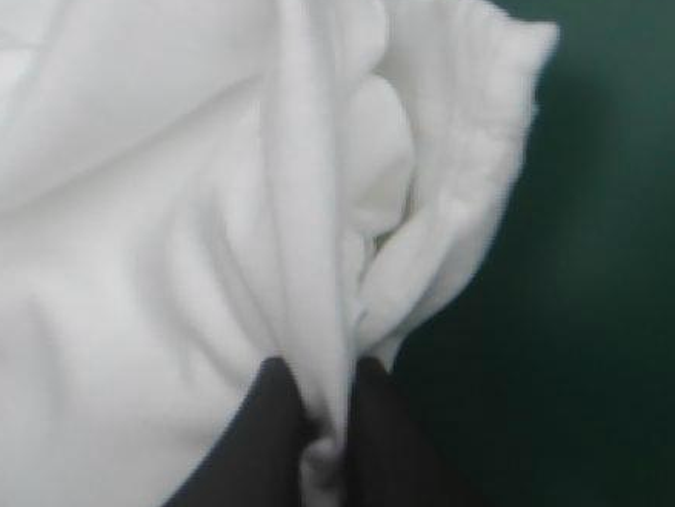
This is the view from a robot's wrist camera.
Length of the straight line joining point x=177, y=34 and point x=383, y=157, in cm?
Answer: It's about 5.8 cm.
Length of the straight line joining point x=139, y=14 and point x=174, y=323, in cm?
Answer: It's about 7.0 cm.
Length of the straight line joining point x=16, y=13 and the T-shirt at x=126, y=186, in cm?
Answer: It's about 6.1 cm.
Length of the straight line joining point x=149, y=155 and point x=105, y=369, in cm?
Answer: It's about 5.1 cm.
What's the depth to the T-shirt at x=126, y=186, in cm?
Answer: Looks like 18.2 cm.
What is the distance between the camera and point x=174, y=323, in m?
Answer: Approximately 0.169 m.
